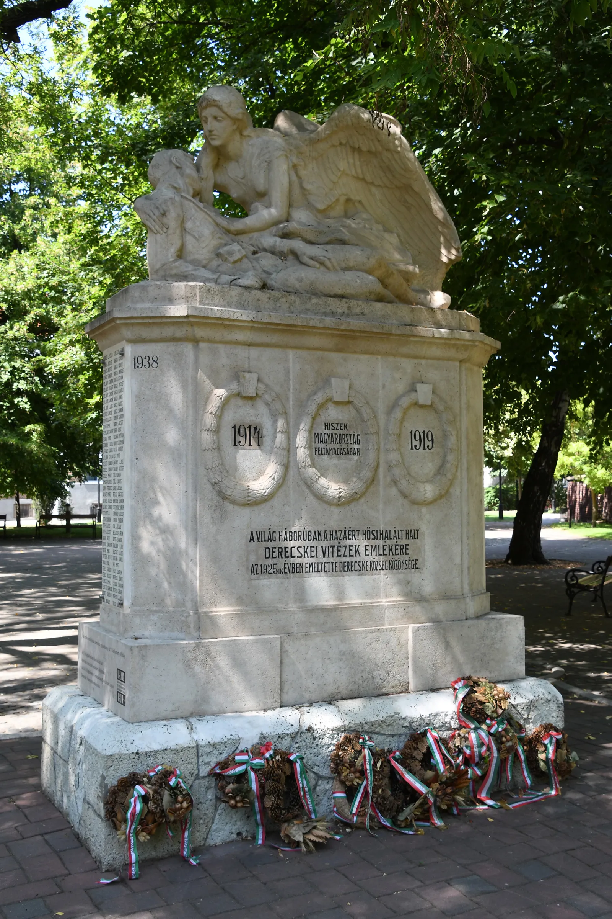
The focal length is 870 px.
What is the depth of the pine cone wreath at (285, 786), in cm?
467.6
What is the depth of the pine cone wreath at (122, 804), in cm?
429.7
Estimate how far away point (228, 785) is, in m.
4.594
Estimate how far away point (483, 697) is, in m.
5.375
